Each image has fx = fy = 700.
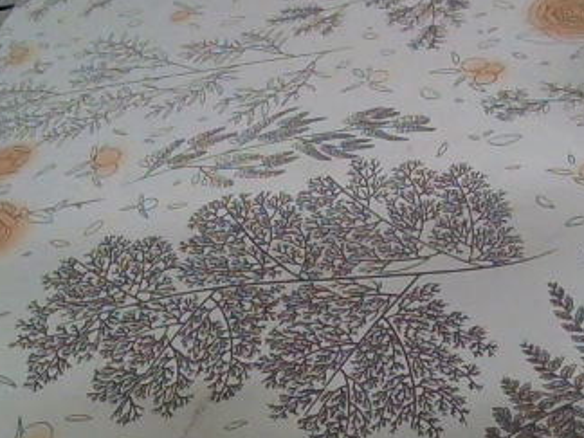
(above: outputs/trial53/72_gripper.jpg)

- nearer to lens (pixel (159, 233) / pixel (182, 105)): pixel (159, 233)
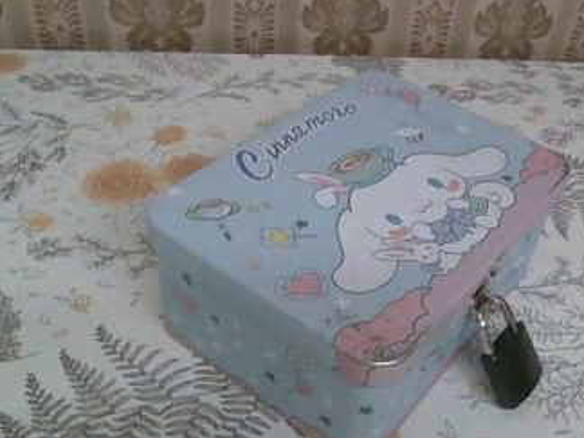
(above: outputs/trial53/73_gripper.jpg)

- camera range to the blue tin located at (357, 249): 29.0 cm
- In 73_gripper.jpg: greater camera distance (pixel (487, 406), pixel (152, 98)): pixel (152, 98)
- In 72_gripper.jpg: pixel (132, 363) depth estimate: 20.7 cm
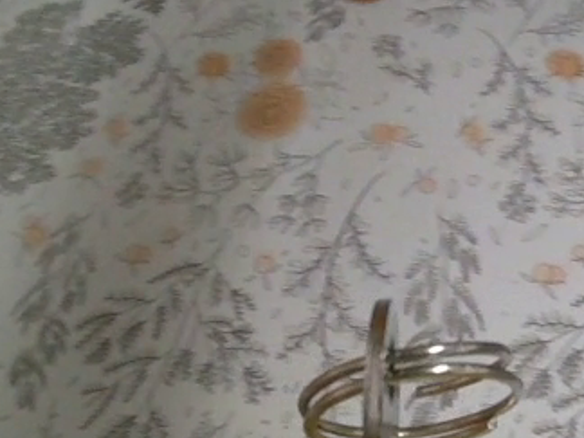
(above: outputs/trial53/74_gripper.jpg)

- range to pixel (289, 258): 34.5 cm
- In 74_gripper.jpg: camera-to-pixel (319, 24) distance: 42.9 cm
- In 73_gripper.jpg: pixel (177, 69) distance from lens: 53.2 cm
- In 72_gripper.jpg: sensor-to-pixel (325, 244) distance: 22.1 cm
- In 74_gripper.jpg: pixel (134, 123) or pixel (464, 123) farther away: pixel (134, 123)
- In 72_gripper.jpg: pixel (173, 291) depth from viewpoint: 22.3 cm
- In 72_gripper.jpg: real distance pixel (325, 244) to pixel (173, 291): 4.9 cm
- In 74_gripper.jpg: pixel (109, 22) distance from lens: 47.4 cm
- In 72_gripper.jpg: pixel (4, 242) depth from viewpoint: 26.0 cm
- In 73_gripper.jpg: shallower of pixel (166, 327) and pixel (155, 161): pixel (166, 327)
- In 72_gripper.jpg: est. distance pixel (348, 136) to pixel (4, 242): 12.7 cm
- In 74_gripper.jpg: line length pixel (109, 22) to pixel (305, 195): 20.0 cm
